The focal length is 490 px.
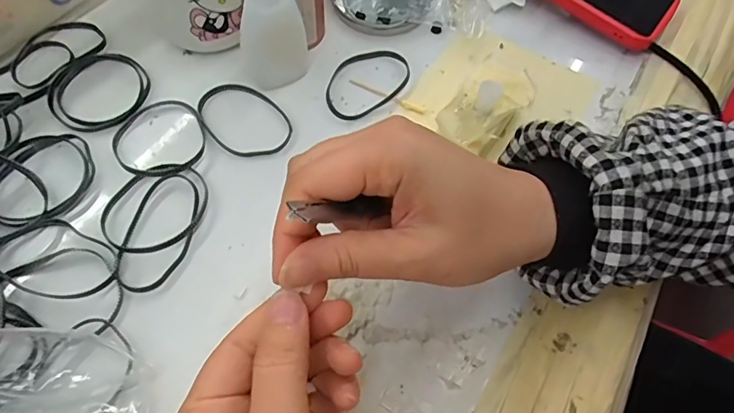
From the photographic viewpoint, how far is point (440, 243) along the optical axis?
195 mm

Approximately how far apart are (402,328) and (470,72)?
0.17 metres

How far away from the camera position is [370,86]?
352 mm

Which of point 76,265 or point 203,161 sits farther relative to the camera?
point 203,161

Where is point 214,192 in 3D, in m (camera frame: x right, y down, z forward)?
(-0.095, -0.009, 0.304)

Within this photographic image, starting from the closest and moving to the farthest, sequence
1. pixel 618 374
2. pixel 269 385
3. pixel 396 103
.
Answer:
pixel 269 385 < pixel 618 374 < pixel 396 103

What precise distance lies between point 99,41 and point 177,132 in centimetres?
10.5

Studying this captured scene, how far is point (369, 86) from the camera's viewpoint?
35.1cm

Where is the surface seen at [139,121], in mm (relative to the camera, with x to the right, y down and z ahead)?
(-152, -57, 325)

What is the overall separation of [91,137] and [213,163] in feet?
0.27

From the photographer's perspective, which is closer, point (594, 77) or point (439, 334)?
point (439, 334)

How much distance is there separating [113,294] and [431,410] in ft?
0.60

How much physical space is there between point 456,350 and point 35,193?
26.3cm

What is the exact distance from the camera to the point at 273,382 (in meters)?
0.17

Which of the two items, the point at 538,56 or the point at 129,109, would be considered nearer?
the point at 129,109

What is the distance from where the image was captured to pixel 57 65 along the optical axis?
13.45 inches

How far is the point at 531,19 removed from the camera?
394 mm

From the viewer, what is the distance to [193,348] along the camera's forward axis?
257mm

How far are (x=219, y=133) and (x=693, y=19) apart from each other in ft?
1.24

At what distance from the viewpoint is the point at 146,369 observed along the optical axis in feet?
0.82

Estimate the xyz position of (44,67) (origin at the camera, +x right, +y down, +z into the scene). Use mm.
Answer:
(-224, -97, 339)

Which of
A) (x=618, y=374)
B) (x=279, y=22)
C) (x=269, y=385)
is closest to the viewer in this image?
(x=269, y=385)

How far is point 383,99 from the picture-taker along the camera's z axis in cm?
34.6
